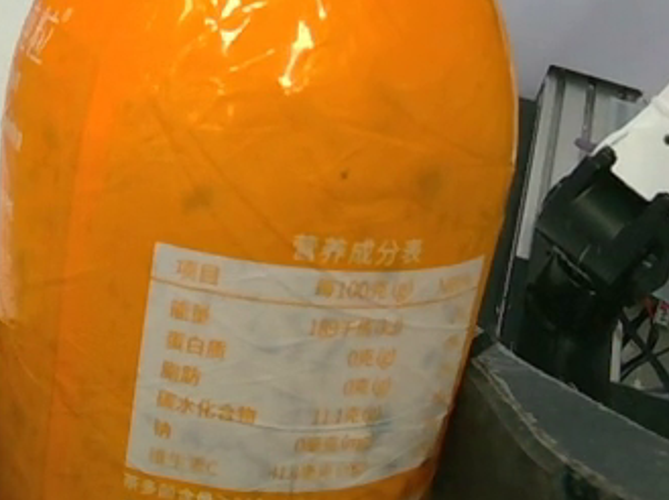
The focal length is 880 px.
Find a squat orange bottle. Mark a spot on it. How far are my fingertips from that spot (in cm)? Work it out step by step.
Where the fingertips would meet: at (214, 306), depth ≈ 14.9 cm
Squat orange bottle: at (259, 159), depth ≈ 8.2 cm
Ahead = object depth − fingertip depth = 8.2 − 14.9 = -6.7 cm
Right of the fingertips ≈ 0.6 cm
Down from the fingertips ≈ -2.1 cm
Straight-line distance = √(ahead² + right² + down²) = √((-6.7)² + 0.6² + (-2.1)²) = 7.0 cm
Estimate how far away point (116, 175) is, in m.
0.086
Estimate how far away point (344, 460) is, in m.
0.095
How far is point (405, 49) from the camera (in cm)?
8.5
